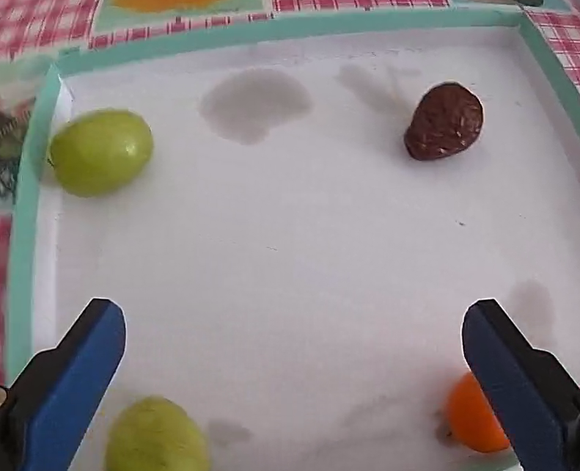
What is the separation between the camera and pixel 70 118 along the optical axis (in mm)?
229

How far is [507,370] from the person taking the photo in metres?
0.086

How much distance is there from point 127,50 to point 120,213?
0.090 m

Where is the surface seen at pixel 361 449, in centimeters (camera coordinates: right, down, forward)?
(2.9, 8.8, 16.7)

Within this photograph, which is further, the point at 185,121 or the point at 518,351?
the point at 185,121

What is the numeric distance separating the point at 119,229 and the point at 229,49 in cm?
11.4

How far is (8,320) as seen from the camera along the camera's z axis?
0.156 meters

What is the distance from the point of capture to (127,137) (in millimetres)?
187

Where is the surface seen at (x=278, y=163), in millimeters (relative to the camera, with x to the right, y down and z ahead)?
(-6, -35, 217)

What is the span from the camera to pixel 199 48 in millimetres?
227

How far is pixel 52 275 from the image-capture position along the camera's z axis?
0.192 meters

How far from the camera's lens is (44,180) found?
199mm

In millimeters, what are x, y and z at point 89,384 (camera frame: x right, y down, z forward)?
(-45, 35, 91)

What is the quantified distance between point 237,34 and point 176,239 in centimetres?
11.4

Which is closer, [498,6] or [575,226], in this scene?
[575,226]

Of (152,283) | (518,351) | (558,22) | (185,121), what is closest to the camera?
(518,351)

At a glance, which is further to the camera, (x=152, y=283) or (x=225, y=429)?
(x=152, y=283)

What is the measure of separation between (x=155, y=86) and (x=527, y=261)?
0.716 ft

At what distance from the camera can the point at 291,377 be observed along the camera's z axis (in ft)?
0.586

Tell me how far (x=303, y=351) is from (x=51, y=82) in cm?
18.9

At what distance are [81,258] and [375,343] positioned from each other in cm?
13.8

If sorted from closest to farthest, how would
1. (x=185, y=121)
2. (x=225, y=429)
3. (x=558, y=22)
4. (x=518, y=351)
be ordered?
(x=518, y=351) → (x=225, y=429) → (x=185, y=121) → (x=558, y=22)

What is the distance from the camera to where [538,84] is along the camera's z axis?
23.3 centimetres
